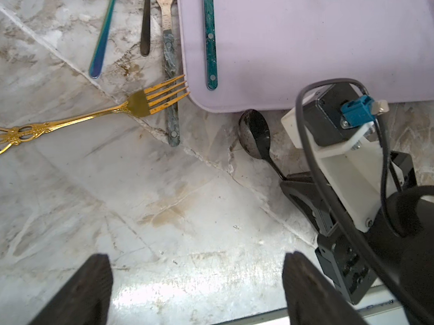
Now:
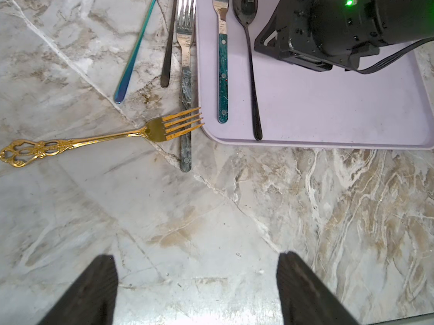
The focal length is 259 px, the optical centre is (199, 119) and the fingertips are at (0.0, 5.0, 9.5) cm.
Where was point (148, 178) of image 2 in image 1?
[134, 156]
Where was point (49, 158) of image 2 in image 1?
[25, 145]
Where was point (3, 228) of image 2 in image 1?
out of view
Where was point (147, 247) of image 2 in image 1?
[138, 227]
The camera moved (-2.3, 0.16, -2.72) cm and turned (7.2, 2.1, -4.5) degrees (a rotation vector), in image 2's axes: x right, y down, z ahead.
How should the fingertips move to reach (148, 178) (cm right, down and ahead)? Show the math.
In image 1: (134, 156)
Lens distortion: small
Corrected for the turn = (134, 156) rotated by (-7.2, -2.1, 4.5) degrees = (118, 185)
Shift in x = 118 - 148 = -30 px
Pixels from centre = 118 - 199 = -81 px
Depth = (focal length * move right - pixels from centre * move ahead) / shift = (259 * (-2.3) - (-81) * (-2.72)) / (-30) = (-595.7 - 220.32) / (-30) = -816.02 / (-30) = 27.2 cm
Right of the camera ~ -5.4 cm
Down from the camera ~ 5.8 cm
From the fingertips = (right, down, depth) - fingertips = (-5.4, 5.8, 27.2) - (0.0, 5.0, 9.5) = (-5.4, 0.8, 17.7) cm
Between the fingers? no
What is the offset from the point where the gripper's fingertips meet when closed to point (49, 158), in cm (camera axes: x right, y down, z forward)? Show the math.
In image 1: (25, 145)
Lens distortion: small
Corrected for the turn = (25, 145) rotated by (-7.2, -2.1, 4.5) degrees = (5, 165)
Shift in x = 5 - 49 = -44 px
Pixels from centre = 5 - 199 = -194 px
Depth = (focal length * move right - pixels from centre * move ahead) / shift = (259 * (-2.3) - (-194) * (-2.72)) / (-44) = (-595.7 - 527.68) / (-44) = -1123.38 / (-44) = 25.5 cm
Right of the camera ~ -14.8 cm
Down from the camera ~ 3.6 cm
From the fingertips = (right, down, depth) - fingertips = (-14.8, 3.6, 25.5) - (0.0, 5.0, 9.5) = (-14.8, -1.4, 16.0) cm
Between the fingers? no
